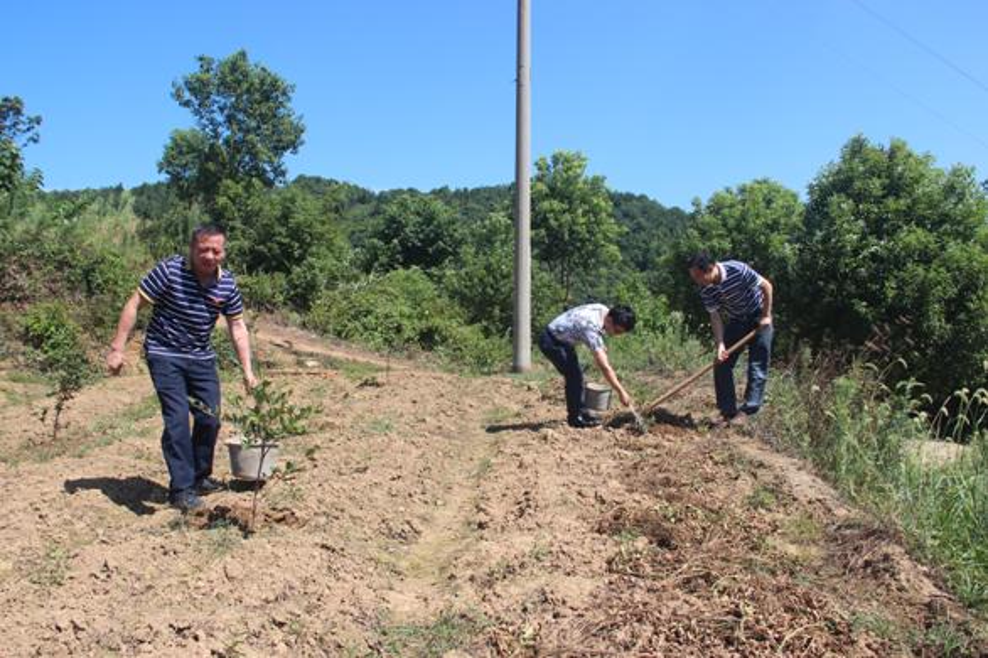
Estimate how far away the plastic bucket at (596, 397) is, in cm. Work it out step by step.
Endpoints: (598, 382), (598, 412)
True span ≈ 23.9 cm
Span in the image = 412 - 382 = 30 px
Focal length ≈ 880 px
Depth = focal length · true span / span in the image = 880 · 23.9 / 30 = 701.1 cm
